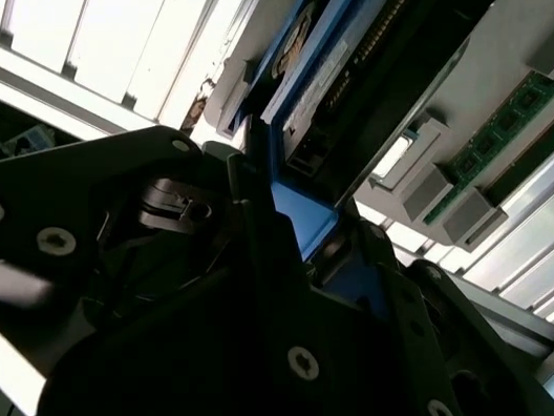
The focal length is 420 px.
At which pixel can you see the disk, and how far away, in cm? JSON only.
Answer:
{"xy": [339, 76], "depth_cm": 12.5}

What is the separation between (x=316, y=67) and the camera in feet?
0.460

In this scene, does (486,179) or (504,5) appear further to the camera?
(486,179)

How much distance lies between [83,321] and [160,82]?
0.697 feet

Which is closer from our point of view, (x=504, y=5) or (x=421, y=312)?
(x=421, y=312)

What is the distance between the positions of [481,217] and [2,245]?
0.275 m

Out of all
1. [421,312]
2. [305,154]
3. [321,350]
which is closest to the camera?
[321,350]

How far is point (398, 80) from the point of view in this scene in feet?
0.393

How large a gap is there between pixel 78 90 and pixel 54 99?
0.74 inches

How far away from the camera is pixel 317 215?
0.425 feet

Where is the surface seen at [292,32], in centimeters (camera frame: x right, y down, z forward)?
(0.7, -8.7, 20.2)

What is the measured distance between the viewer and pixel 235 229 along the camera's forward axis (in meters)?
0.094

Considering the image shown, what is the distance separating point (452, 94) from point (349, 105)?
0.505ft

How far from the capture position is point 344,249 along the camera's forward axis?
128 millimetres

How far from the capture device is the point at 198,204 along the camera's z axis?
4.27 inches

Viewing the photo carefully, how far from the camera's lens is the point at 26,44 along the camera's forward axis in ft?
0.777

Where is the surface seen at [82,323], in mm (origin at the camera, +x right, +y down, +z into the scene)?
(-32, 19, 68)

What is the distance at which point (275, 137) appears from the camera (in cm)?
14.9
